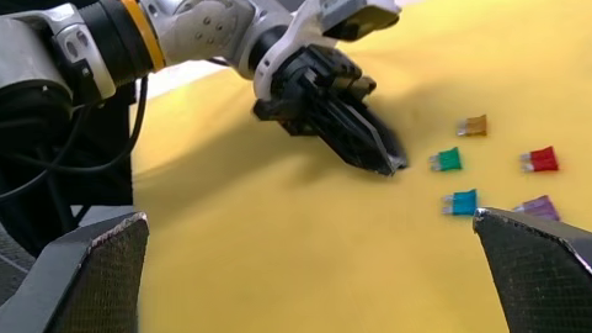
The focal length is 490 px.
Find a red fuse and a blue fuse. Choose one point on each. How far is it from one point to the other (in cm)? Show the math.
Red fuse: at (537, 162), depth ≈ 27.0 cm
Blue fuse: at (460, 205), depth ≈ 26.5 cm
Difference across the image ≈ 5.1 cm
Depth difference = 27.0 - 26.5 = 0.5 cm
Distance = sqrt(difference across the image^2 + depth difference^2) = sqrt(5.1^2 + 0.5^2) = 5.1 cm
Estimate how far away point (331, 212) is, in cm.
29.2
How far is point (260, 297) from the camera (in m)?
0.258
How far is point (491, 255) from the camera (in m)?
0.100
